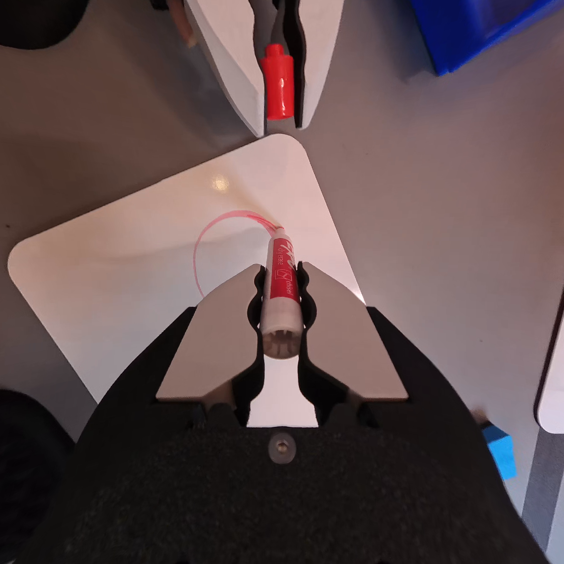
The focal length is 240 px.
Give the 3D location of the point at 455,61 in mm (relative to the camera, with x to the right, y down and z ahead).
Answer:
(120, -152, 163)

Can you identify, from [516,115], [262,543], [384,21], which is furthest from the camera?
[516,115]

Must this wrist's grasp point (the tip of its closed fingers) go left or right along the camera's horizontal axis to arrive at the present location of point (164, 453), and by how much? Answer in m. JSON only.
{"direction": "left", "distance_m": 0.024}

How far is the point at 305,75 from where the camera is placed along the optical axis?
0.115m

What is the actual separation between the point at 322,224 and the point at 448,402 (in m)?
0.156

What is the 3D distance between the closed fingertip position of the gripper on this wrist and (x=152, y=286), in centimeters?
10.7

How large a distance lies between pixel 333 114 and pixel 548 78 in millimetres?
202

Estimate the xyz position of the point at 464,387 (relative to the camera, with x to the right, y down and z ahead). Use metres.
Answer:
(0.184, 0.107, 0.239)

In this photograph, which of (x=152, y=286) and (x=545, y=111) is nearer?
(x=152, y=286)

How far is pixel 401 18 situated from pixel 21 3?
254 mm

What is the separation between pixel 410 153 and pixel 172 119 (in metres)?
0.190

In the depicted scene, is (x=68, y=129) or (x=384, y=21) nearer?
(x=68, y=129)

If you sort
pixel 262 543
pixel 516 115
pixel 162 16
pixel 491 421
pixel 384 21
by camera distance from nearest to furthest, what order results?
pixel 262 543, pixel 162 16, pixel 384 21, pixel 516 115, pixel 491 421

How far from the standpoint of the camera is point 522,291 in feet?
0.769

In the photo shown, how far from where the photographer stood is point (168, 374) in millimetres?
69

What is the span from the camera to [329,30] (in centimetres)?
11.1

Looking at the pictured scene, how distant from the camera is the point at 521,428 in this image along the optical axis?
0.257 m

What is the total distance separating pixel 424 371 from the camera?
69mm

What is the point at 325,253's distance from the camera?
199mm

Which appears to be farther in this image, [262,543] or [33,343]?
[33,343]

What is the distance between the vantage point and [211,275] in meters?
0.187

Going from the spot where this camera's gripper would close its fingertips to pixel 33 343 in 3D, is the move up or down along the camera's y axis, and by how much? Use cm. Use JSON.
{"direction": "down", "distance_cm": 5.4}

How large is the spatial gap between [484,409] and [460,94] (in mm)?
301

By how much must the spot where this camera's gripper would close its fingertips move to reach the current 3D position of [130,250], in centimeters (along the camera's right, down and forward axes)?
(-11.3, -1.5, 3.2)

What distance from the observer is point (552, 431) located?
0.849ft

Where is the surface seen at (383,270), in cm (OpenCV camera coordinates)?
(9.0, -1.1, 21.0)
